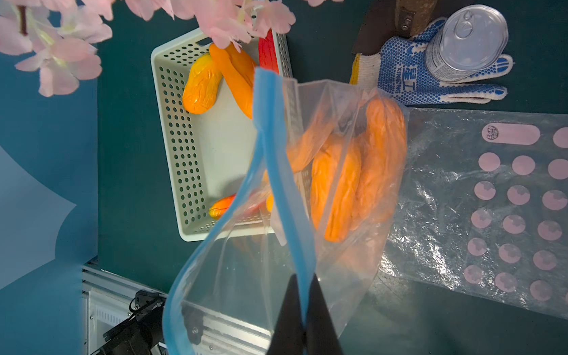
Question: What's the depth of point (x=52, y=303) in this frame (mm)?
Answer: 649 millimeters or so.

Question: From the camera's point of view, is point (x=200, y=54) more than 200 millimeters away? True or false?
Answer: True.

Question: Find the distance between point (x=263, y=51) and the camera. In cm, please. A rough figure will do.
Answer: 37 centimeters from the camera.

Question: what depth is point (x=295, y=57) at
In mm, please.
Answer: Approximately 407 millimeters.

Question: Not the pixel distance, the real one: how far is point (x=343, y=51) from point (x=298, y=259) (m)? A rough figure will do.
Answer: I get 0.38 meters.

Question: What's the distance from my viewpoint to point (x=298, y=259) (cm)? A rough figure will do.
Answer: I'd say 8 centimeters.

